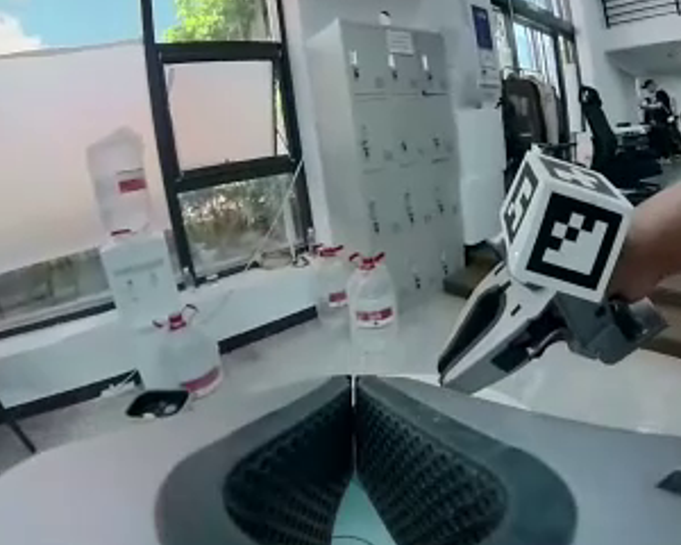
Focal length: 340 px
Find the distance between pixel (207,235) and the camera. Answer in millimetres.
2431 mm
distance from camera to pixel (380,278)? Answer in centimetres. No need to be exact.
203 cm
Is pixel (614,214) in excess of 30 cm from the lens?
no
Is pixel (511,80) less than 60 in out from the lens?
no
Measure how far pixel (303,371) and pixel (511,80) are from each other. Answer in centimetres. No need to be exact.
404 cm
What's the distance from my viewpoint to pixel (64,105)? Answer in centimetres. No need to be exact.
174 cm
